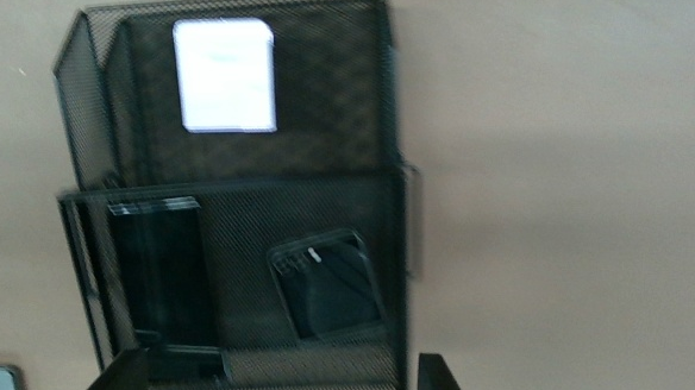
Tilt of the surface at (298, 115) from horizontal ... 1 deg
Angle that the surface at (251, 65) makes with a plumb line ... 89 deg
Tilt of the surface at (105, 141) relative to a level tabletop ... 88 deg
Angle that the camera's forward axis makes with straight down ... 16 deg
